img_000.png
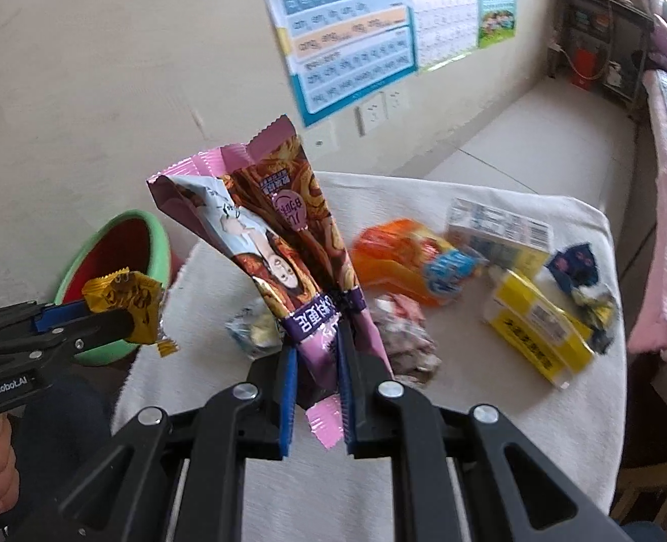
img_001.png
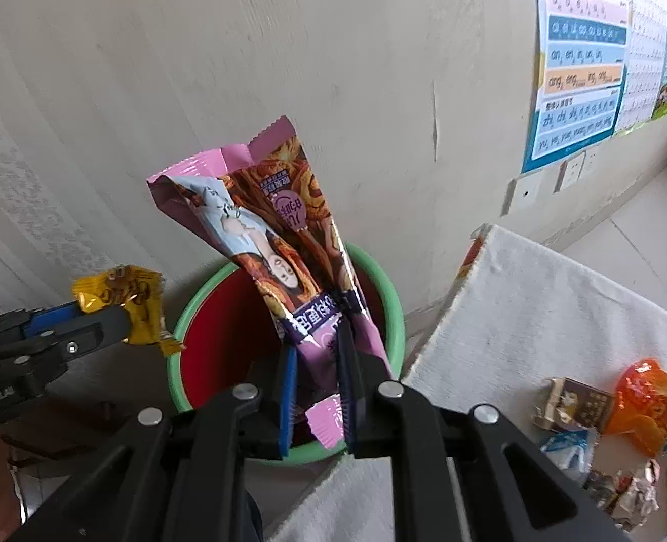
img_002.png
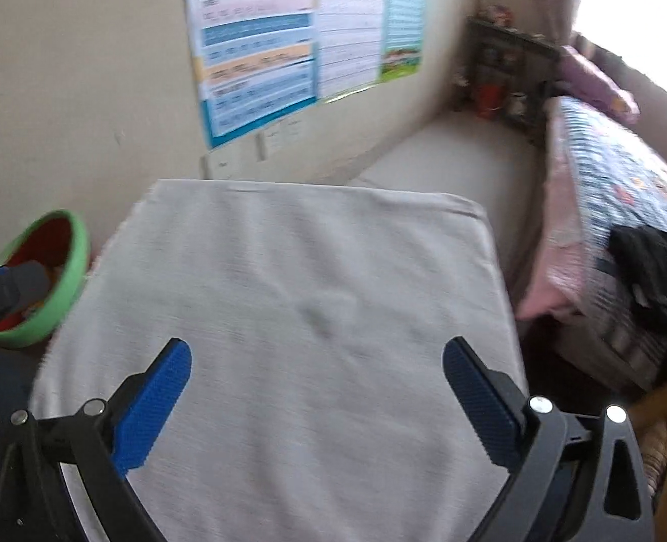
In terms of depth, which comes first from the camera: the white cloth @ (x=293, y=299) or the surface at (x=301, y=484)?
surface at (x=301, y=484)
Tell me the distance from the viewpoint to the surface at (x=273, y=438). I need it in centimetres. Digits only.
24.0
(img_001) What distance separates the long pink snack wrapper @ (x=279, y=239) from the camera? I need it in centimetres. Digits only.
11.9
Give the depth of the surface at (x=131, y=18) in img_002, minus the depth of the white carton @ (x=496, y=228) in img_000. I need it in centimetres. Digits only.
4.5
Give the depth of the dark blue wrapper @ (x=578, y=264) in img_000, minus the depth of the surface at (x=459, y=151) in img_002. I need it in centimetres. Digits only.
-124.0
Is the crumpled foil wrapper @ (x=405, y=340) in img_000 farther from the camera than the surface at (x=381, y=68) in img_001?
no
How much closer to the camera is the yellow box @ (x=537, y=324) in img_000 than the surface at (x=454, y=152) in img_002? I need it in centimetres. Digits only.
126.2
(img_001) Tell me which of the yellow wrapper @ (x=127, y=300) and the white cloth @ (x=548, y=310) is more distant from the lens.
white cloth
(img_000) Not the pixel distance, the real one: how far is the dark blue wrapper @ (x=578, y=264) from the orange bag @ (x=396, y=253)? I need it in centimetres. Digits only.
20.6
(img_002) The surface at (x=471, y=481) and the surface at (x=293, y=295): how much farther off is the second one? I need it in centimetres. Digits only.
12.6
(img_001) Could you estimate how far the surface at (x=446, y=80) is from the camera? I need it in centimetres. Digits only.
29.2
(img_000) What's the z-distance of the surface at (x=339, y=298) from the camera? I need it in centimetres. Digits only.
12.6
